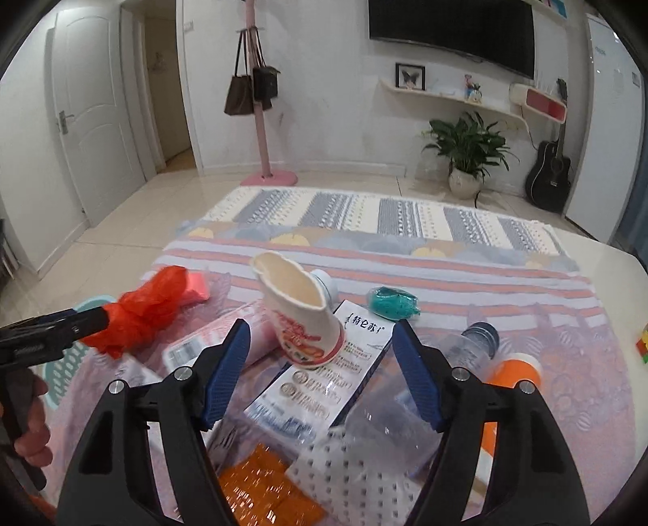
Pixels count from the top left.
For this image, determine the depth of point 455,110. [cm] 118
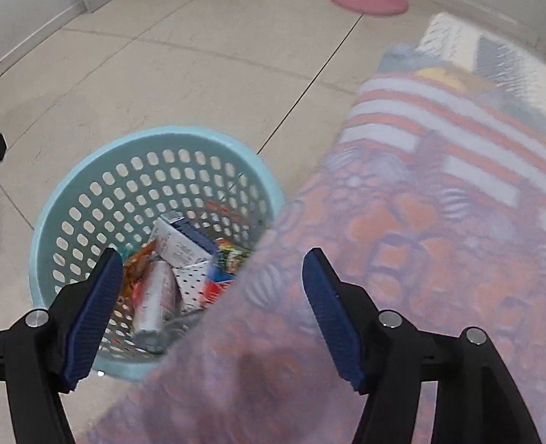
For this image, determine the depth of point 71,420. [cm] 46
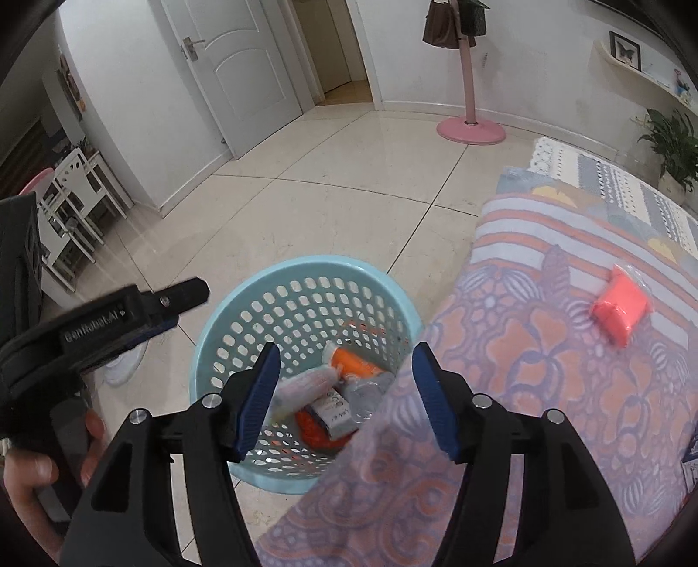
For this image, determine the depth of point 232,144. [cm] 156
